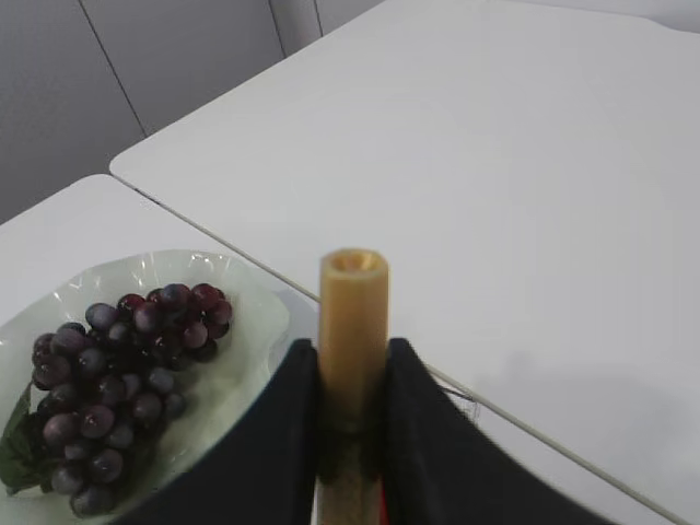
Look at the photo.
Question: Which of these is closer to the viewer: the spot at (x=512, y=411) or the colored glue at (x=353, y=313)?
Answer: the colored glue at (x=353, y=313)

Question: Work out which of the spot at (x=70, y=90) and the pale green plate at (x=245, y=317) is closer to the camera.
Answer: the pale green plate at (x=245, y=317)

